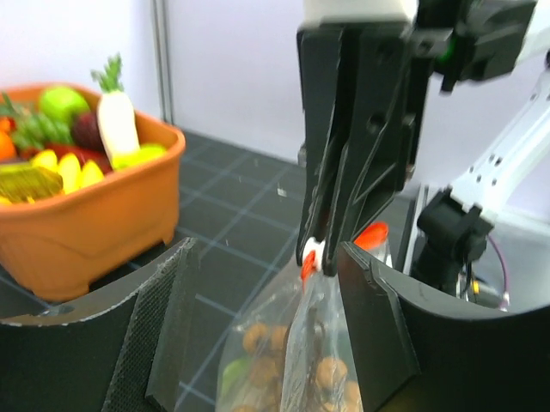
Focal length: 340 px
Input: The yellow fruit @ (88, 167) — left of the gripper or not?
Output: yes
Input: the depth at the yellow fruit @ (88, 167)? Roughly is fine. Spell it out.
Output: forty-eight centimetres
